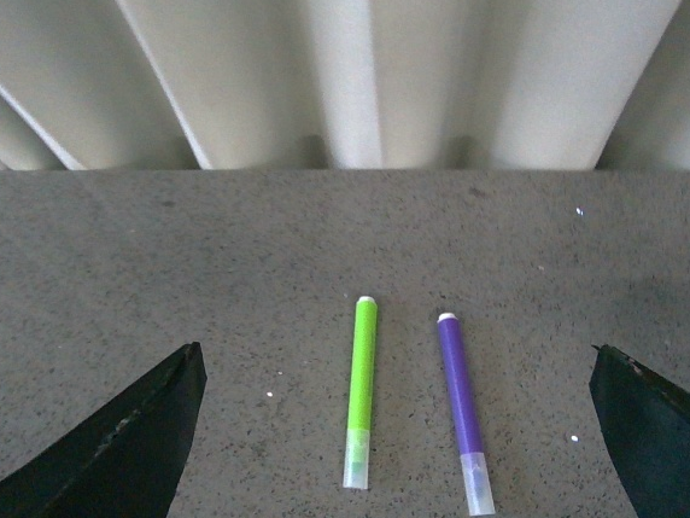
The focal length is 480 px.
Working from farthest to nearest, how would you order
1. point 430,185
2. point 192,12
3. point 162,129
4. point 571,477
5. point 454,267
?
point 162,129 > point 430,185 > point 454,267 > point 192,12 > point 571,477

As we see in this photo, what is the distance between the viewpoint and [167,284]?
0.402m

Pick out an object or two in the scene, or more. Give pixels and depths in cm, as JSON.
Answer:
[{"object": "purple pen", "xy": [463, 412], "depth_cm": 31.4}]

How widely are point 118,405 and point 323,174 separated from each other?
0.389 m

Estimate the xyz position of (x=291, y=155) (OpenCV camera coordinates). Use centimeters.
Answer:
(-5.4, -10.4, 48.2)

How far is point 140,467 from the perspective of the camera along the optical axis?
75 mm

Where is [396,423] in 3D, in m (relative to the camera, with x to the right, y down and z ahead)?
(0.035, 0.111, 0.325)

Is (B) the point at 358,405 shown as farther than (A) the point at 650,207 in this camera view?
No

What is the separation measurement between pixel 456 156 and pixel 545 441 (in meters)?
0.263

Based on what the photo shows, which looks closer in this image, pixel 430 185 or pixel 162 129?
pixel 430 185

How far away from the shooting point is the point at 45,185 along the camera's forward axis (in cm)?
47.7

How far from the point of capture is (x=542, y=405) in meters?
0.323

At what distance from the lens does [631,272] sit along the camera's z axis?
14.56 inches

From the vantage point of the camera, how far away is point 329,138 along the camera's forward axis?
442mm

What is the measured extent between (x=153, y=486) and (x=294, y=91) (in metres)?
0.385

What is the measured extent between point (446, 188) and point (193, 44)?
0.774 ft

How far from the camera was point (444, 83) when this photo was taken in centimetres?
37.6

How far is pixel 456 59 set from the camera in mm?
359
